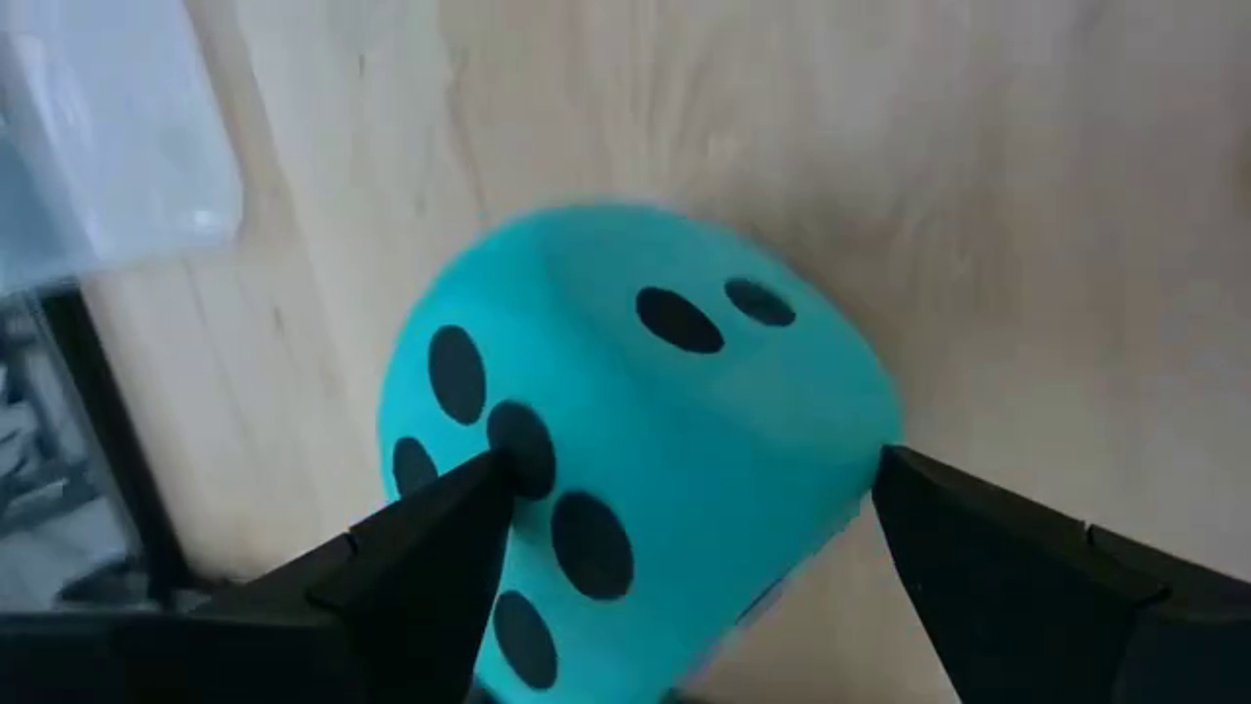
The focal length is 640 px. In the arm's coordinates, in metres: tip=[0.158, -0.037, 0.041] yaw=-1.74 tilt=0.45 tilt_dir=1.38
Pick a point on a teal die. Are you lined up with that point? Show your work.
Teal die: at (626, 470)
Where the gripper would land: (689, 469)
Offset right in the image ≈ -0.001 m
Offset up in the image ≈ 0.011 m
Image right, in the arm's axes = (cos(yaw), sin(yaw)) = (cos(-1.74), sin(-1.74)) = (-0.168, -0.986)
Image up, in the arm's axes = (-sin(yaw), cos(yaw)) = (0.986, -0.168)
Move = offset right × image right + offset up × image up = -0.001 × (-0.168, -0.986) + 0.011 × (0.986, -0.168) = (0.011, -0.001) m
New position = tip + move = (0.158, -0.037) + (0.011, -0.001) = (0.169, -0.038) m
Length of the move = √(0.011² + (-0.001)²) = 0.011 m
Lined up (within 0.02 m)? 0.011 < 0.02, so yes
